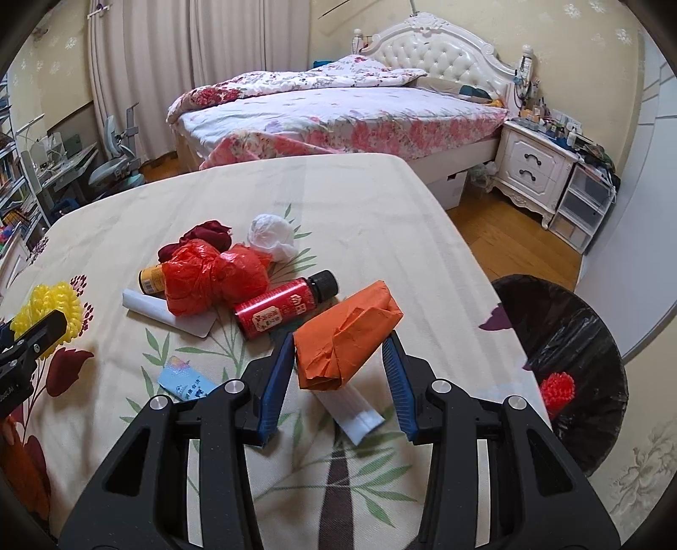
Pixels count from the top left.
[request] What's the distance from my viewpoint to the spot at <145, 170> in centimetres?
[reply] 201.7 cm.
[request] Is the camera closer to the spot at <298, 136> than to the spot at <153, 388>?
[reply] No.
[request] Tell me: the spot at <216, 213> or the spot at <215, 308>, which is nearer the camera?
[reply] The spot at <215, 308>.
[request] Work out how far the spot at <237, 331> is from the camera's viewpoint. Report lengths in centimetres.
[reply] 16.4 cm.
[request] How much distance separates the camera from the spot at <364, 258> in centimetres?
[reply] 21.2 cm.
